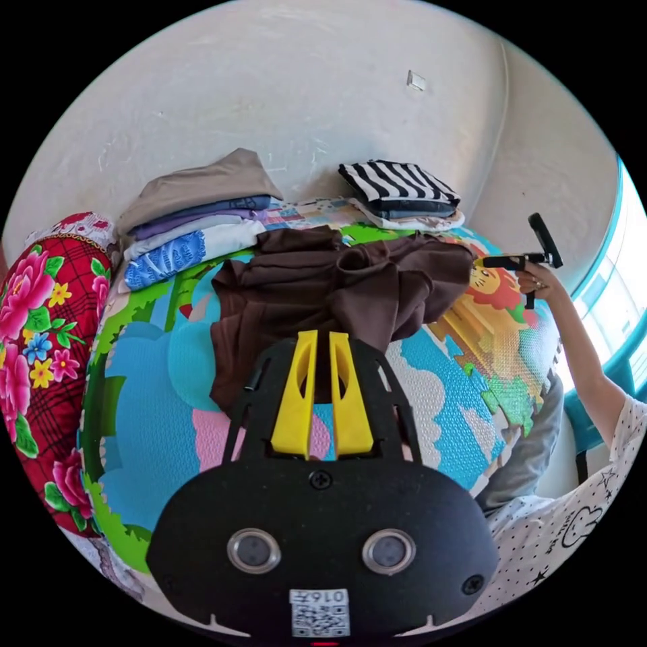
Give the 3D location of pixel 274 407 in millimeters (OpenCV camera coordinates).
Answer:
(-21, 32, 73)

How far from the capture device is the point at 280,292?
0.35m

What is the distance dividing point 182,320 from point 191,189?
0.36 meters

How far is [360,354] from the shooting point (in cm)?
10.0

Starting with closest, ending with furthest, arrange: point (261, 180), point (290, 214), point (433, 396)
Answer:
point (433, 396) → point (261, 180) → point (290, 214)

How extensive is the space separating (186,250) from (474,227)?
6.622 ft

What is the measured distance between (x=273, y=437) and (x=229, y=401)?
20.5cm

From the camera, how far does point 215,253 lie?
1.349 feet

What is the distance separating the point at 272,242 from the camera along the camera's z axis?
0.45m

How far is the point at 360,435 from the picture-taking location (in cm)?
6.4

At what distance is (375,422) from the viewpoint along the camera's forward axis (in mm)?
67

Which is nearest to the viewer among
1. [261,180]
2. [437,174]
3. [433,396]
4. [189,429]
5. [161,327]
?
[189,429]

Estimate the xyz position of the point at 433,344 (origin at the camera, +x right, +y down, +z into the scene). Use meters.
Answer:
(0.196, 0.027, 0.311)

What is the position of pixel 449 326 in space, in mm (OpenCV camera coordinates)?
(253, -6, 339)

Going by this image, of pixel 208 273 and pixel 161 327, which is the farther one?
pixel 208 273

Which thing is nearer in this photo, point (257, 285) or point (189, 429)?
point (189, 429)

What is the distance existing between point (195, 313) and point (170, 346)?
0.08 meters

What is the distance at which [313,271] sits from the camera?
0.37m

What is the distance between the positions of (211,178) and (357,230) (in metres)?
0.50

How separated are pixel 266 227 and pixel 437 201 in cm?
63.2

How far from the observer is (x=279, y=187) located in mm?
660

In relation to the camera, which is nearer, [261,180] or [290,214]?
[261,180]

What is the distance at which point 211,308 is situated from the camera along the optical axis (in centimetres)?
33.8
